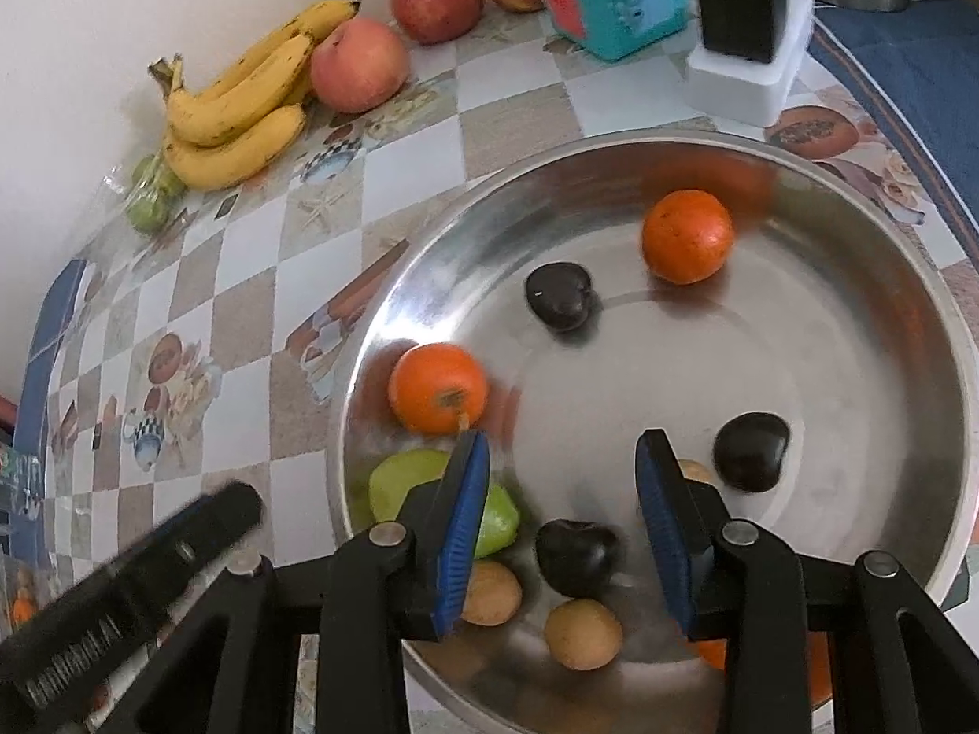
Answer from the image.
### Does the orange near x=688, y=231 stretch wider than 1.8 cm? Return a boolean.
true

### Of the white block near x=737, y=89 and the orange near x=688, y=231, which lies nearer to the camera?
the orange

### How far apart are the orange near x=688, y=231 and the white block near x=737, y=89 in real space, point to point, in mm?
around 97 mm

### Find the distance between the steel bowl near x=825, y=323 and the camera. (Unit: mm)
around 166 mm

